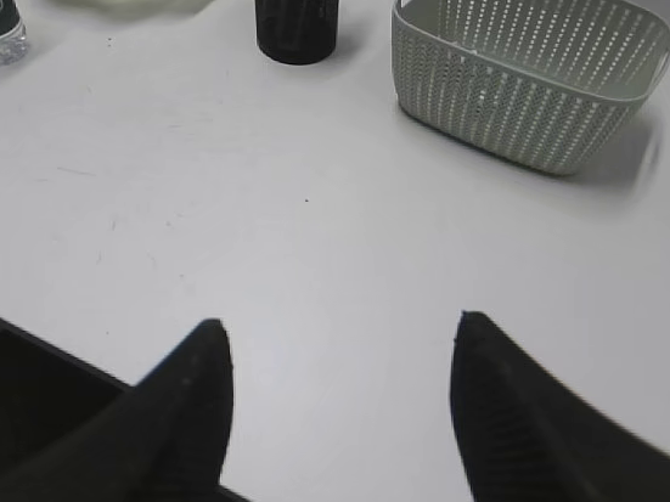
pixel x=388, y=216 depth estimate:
45 cm
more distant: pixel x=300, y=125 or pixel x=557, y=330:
Pixel x=300, y=125
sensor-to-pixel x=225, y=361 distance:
11 cm
